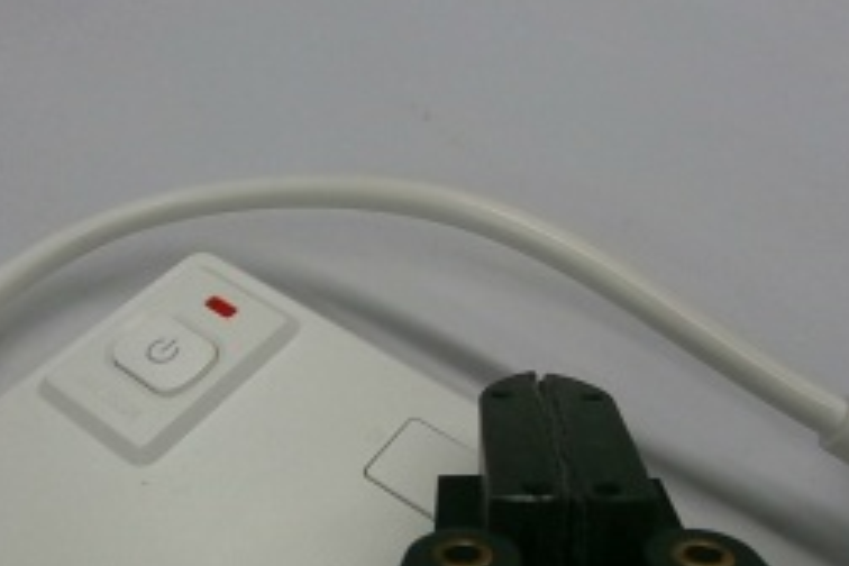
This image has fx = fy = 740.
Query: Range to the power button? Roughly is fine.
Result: 13 cm
